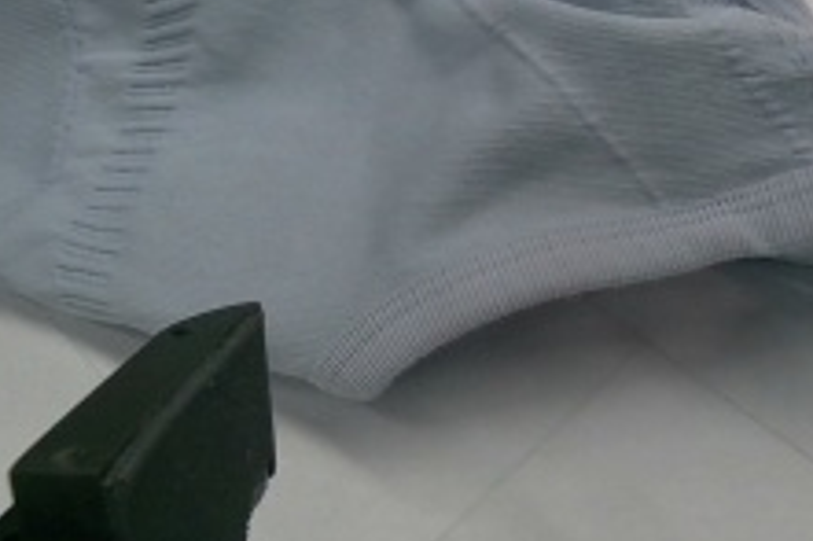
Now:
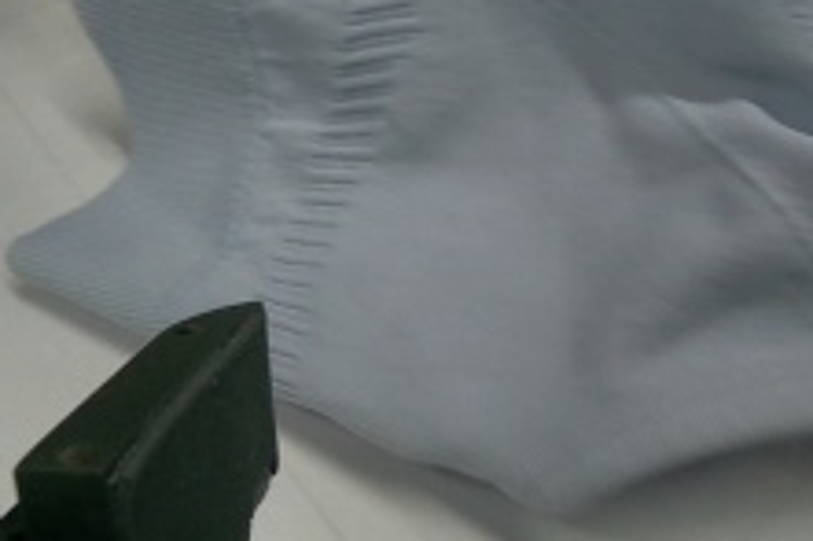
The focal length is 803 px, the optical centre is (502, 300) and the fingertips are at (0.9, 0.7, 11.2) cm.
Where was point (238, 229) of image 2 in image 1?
[59, 164]
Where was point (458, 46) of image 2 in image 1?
out of view
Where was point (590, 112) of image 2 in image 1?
[389, 14]
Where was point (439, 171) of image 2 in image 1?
[251, 87]
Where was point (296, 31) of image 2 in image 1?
out of view
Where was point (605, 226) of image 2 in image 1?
[403, 120]
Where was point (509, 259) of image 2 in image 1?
[317, 164]
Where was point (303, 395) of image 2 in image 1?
[116, 312]
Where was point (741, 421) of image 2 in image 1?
[524, 285]
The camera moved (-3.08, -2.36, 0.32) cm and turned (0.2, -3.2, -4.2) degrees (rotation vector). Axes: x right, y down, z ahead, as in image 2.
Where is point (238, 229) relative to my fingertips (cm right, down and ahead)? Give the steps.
In image 1: (59, 164)
Lens distortion: small
With the camera's turn undone = (59, 164) rotated by (-0.2, 3.2, 4.2) degrees = (127, 141)
Disparity in x = 127 - 238 = -111 px
Pixels from centre = 127 - 502 = -375 px
Depth = (focal length * move right - pixels from centre * move ahead) / disparity = (803 * (-3.08) - (-375) * 0.32) / (-111) = (-2473.24 - (-120)) / (-111) = -2353.24 / (-111) = 21.2 cm
Right of the camera = (x - centre x) * depth / focal length = (238 - 502) * 21.2 / 803 = -7.0 cm
Down from the camera = (y - centre y) * depth / focal length = (229 - 300) * 21.2 / 803 = -1.9 cm
From the fingertips = (right, down, depth) - fingertips = (-7.0, -1.9, 21.2) - (0.9, 0.7, 11.2) = (-7.9, -2.6, 10.0) cm
Would the fingertips close on that exact spot? no
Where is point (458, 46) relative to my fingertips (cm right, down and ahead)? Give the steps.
In image 1: out of view, so can't triangulate
Depth by eye ≈ 18.6 cm
Right of the camera = (x - centre x) * depth / focal length = (458 - 502) * 18.6 / 803 = -1.0 cm
Down from the camera = (y - centre y) * depth / focal length = (46 - 300) * 18.6 / 803 = -5.9 cm
From the fingertips = (right, down, depth) - fingertips = (-1.0, -5.9, 18.6) - (0.9, 0.7, 11.2) = (-1.9, -6.6, 7.4) cm
Would the fingertips close on that exact spot? no
